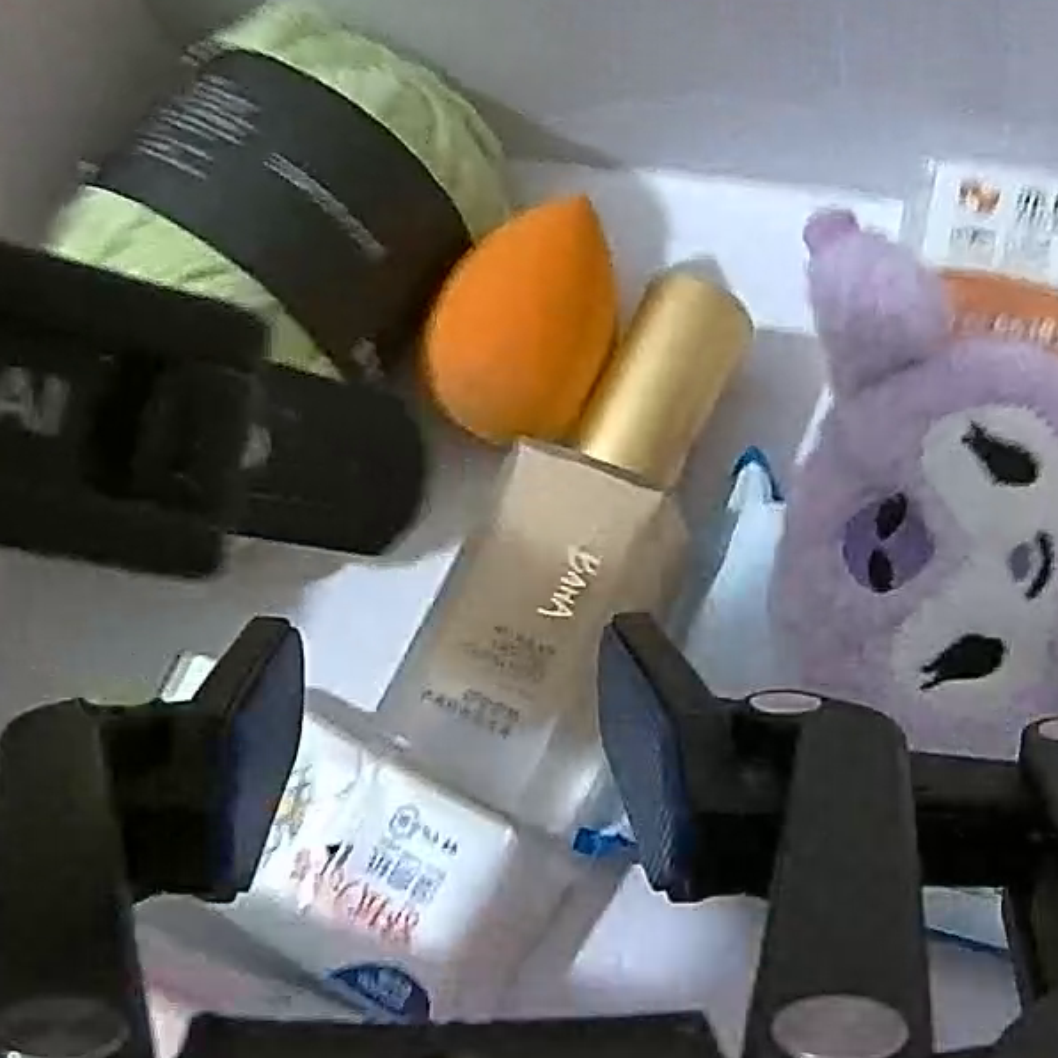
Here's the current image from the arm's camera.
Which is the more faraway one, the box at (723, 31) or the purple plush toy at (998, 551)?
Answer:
the box
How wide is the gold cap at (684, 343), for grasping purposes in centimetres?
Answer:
2 cm
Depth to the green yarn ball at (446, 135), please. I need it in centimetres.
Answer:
27 cm
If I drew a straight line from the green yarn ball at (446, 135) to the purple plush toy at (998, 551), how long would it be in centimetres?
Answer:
14 cm
